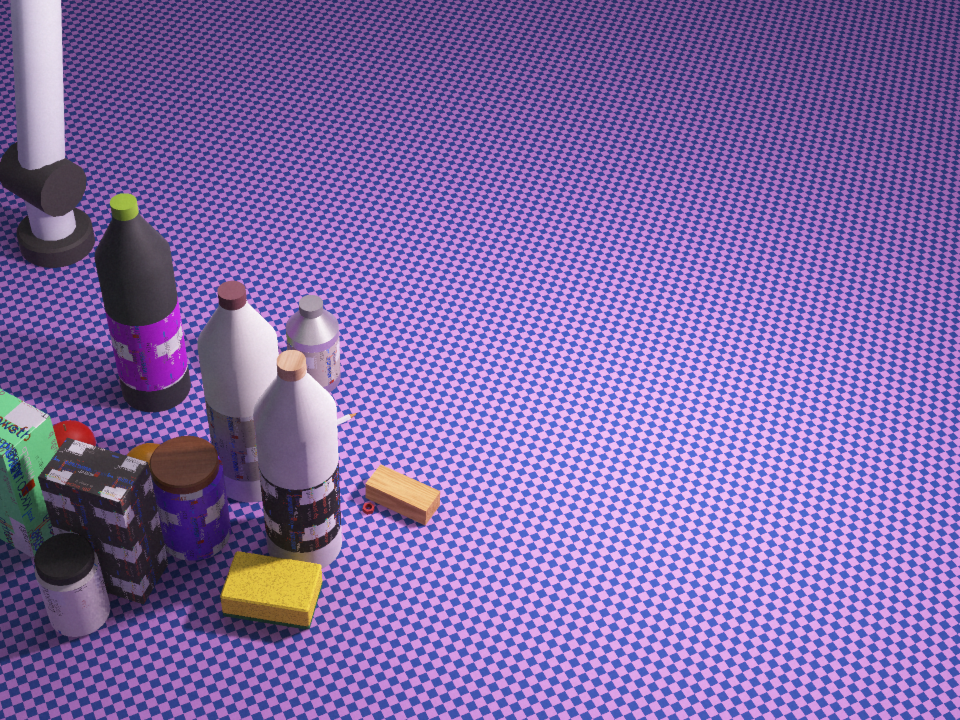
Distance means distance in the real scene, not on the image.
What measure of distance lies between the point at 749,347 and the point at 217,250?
76.7 centimetres

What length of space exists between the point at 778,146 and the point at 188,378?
3.390 feet

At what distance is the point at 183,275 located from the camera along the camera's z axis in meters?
1.928

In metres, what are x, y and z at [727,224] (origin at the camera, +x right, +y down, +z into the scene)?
(0.374, -0.205, 2.064)

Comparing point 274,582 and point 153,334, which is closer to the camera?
point 274,582

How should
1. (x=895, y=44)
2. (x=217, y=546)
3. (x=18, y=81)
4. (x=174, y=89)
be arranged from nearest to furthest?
1. (x=217, y=546)
2. (x=18, y=81)
3. (x=174, y=89)
4. (x=895, y=44)

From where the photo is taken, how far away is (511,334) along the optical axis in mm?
1878

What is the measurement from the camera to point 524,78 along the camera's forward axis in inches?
90.72

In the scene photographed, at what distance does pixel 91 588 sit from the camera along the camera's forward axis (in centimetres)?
146.7

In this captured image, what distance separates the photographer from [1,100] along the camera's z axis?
2.192 metres

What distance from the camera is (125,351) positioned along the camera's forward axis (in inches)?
65.88

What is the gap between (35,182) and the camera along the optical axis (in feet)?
5.988

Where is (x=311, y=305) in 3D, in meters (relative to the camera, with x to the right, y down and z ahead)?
(-0.210, -0.068, 1.704)

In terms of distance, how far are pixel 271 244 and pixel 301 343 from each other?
31.6 cm

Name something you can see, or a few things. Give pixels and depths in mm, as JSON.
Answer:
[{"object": "bottle", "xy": [236, 385], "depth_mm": 1506}]

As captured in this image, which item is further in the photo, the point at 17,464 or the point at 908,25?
the point at 908,25

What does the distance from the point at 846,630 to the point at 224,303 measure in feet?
2.606

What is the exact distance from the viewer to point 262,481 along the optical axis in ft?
4.923
